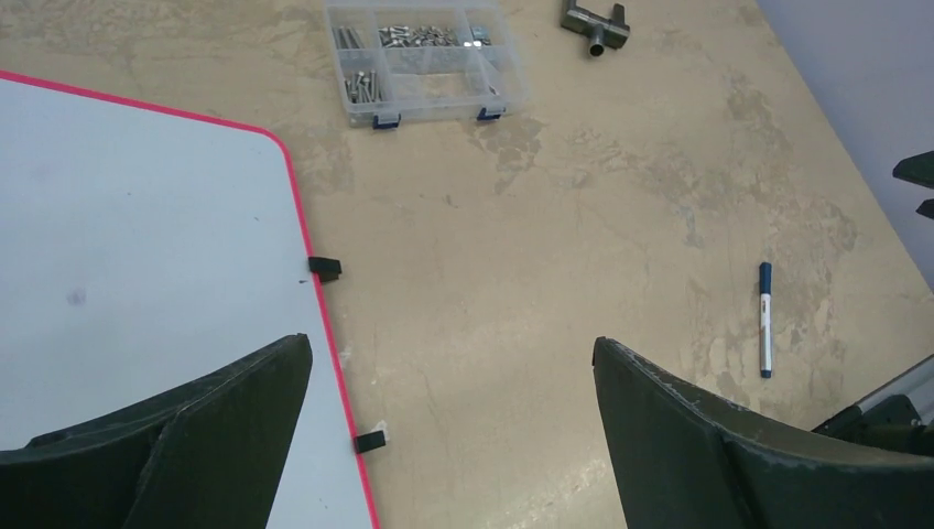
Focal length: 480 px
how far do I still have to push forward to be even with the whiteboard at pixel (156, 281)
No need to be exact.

12 cm.

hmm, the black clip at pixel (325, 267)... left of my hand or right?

Left.

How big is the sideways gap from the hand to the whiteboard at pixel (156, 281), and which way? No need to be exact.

20 cm to the left.

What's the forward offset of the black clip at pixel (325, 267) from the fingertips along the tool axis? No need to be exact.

19 cm.

